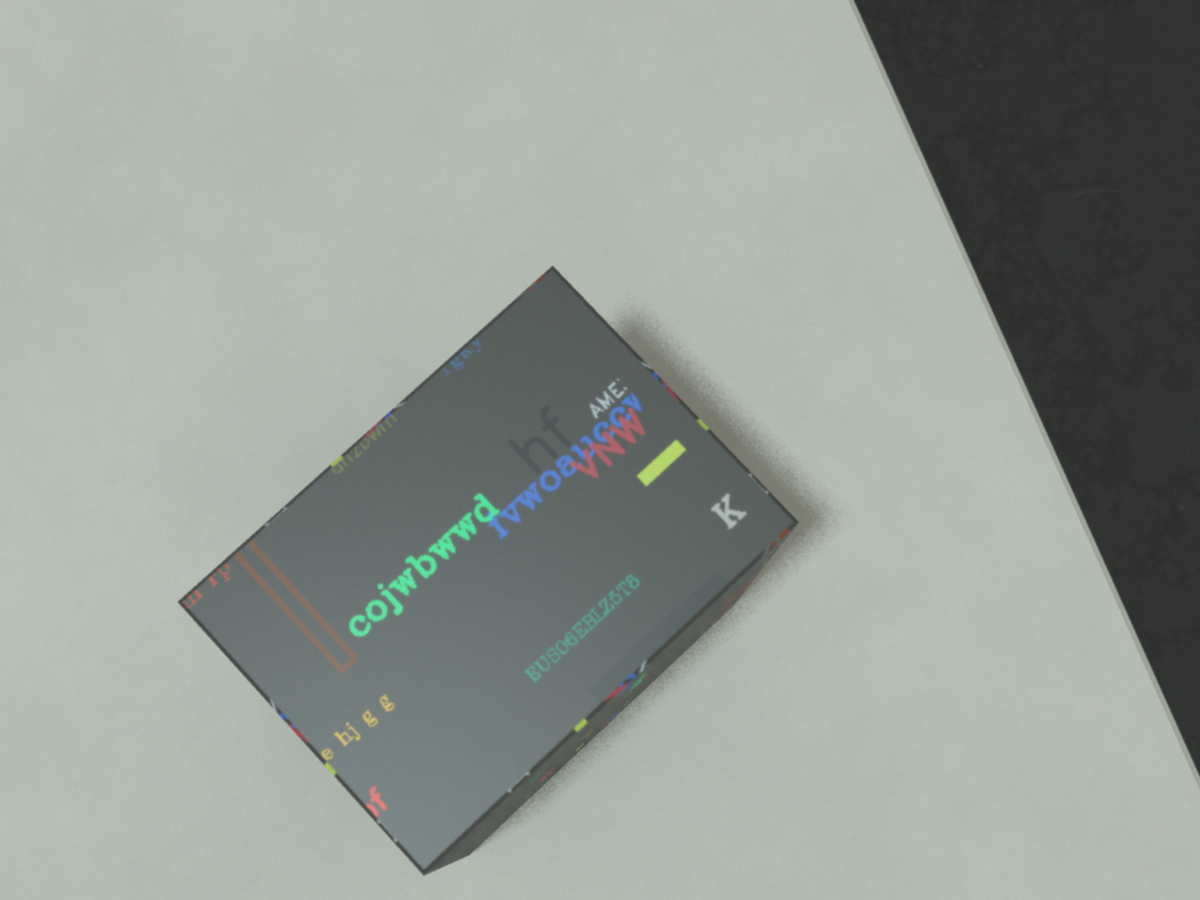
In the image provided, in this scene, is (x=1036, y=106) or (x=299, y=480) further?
(x=1036, y=106)

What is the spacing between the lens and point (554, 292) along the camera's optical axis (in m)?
0.365

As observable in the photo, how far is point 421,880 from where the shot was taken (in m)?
0.497

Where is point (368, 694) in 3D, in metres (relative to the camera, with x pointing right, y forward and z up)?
(-0.041, 0.352, -0.044)

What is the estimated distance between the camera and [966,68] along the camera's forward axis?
1288 millimetres

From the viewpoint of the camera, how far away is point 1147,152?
4.199 feet

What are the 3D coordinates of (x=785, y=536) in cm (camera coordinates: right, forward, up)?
(3.4, 36.4, -1.6)

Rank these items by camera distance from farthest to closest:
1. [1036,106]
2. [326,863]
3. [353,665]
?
[1036,106] > [326,863] > [353,665]

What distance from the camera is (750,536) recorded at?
35.8 centimetres

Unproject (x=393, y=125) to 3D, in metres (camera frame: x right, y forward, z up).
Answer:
(-0.056, 0.533, 0.088)

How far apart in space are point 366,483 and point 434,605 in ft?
0.084

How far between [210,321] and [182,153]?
0.048 metres

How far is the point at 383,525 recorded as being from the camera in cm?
35.7

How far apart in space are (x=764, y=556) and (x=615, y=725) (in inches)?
5.97

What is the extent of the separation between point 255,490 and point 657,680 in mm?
116

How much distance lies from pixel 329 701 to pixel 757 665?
0.180 m

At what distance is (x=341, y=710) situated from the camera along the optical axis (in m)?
0.351

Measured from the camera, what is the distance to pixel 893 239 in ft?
1.735

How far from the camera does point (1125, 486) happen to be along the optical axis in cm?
124.0

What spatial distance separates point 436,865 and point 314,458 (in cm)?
18.3

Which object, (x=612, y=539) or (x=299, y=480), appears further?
(x=299, y=480)

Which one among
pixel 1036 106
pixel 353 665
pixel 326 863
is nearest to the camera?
pixel 353 665
